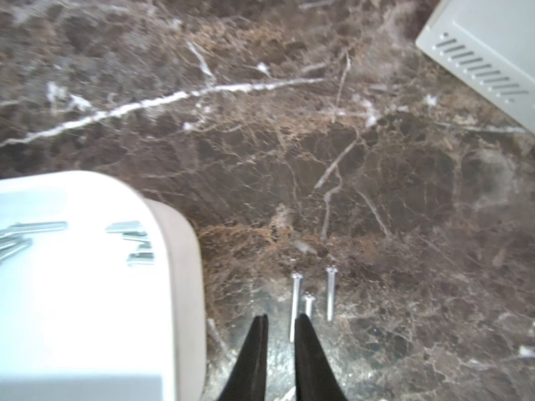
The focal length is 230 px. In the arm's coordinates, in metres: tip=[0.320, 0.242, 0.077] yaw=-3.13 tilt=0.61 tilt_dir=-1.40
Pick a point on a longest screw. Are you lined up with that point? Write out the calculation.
Longest screw: at (295, 305)
Where the gripper would land if lowered vertically: (288, 292)
Offset right in the picture ≈ 0.005 m
Offset up in the picture ≈ -0.008 m
Picture right, in the arm's axes = (cos(yaw), sin(yaw)) = (cos(-3.13), sin(-3.13)) = (-1.000, -0.012)
Picture up, in the arm's axes = (-sin(yaw), cos(yaw)) = (0.012, -1.000)
Move = offset right * picture right + offset up * picture up = 0.005 * (-1.000, -0.012) + (-0.008) * (0.012, -1.000) = (-0.005, 0.008) m
Goal = tip + move = (0.320, 0.242) + (-0.005, 0.008) = (0.315, 0.250) m
Length of the move = sqrt((-0.005)^2 + 0.008^2) = 0.009 m
Lined up (within 0.02 m)? 0.009 < 0.02, so yes
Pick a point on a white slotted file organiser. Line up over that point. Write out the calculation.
White slotted file organiser: at (514, 69)
Where the gripper would land if lowered vertically: (288, 292)
Offset right in the picture ≈ 0.134 m
Offset up in the picture ≈ 0.128 m
Picture right, in the arm's axes = (cos(yaw), sin(yaw)) = (cos(-3.13), sin(-3.13)) = (-1.000, -0.012)
Picture up, in the arm's axes = (-sin(yaw), cos(yaw)) = (0.012, -1.000)
Move = offset right * picture right + offset up * picture up = 0.134 * (-1.000, -0.012) + 0.128 * (0.012, -1.000) = (-0.132, -0.130) m
Goal = tip + move = (0.320, 0.242) + (-0.132, -0.130) = (0.188, 0.112) m
Length of the move = sqrt((-0.132)^2 + (-0.130)^2) = 0.185 m
Already lined up (within 0.02 m)? 0.185 >= 0.02, so no
